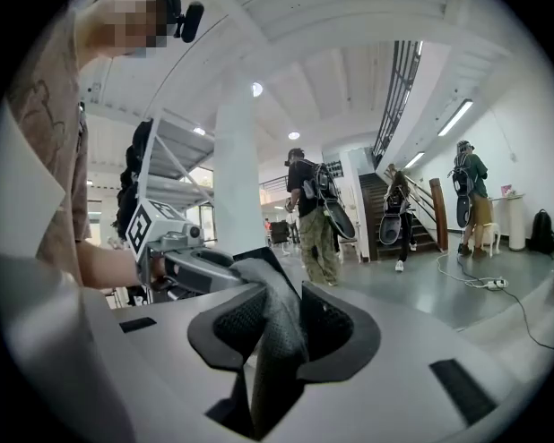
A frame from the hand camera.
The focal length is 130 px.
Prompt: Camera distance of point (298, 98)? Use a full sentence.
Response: Relative to the camera, point (298, 98) sits at a depth of 423.6 cm.

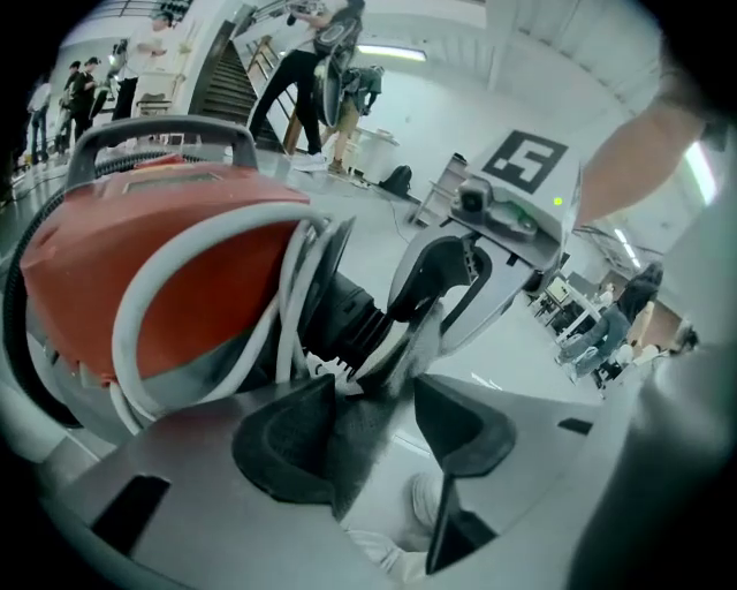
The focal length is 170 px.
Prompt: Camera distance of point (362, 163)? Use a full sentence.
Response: Relative to the camera, point (362, 163) sits at a depth of 261.0 cm.

